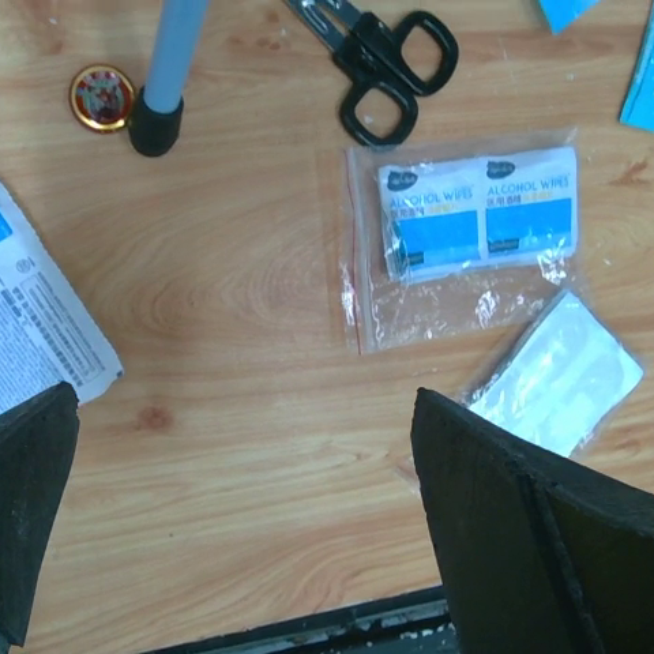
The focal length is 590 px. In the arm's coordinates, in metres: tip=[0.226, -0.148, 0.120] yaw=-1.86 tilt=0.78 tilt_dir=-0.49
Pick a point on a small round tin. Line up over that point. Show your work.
Small round tin: at (101, 85)
Where the gripper would land: (190, 338)
Gap right in the image ≈ -0.036 m
Gap up in the image ≈ 0.101 m
Image right, in the arm's axes = (cos(yaw), sin(yaw)) = (cos(-1.86), sin(-1.86)) = (-0.285, -0.958)
Image up, in the arm's axes = (-sin(yaw), cos(yaw)) = (0.958, -0.285)
Move = gap right · image right + gap up · image up = -0.036 · (-0.285, -0.958) + 0.101 · (0.958, -0.285) = (0.107, 0.006) m
Target = tip + move = (0.226, -0.148) + (0.107, 0.006) = (0.333, -0.142) m
Length of the move = √(0.107² + 0.006²) = 0.107 m
Lined up before moving (within 0.02 m)? 0.107 ≥ 0.02, so no
